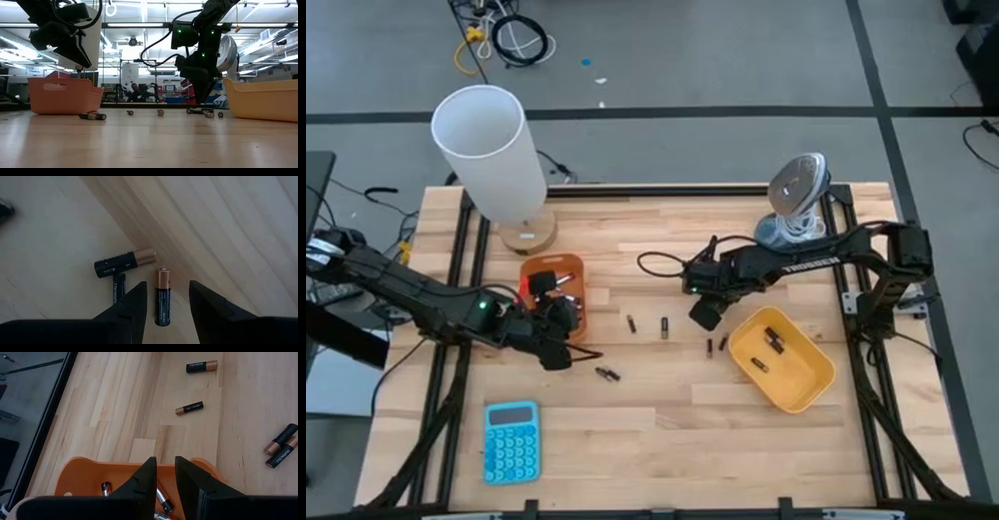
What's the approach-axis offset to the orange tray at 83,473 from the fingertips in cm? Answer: 9.2
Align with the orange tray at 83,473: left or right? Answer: left
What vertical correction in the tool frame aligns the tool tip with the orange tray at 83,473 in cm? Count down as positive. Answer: 7.0
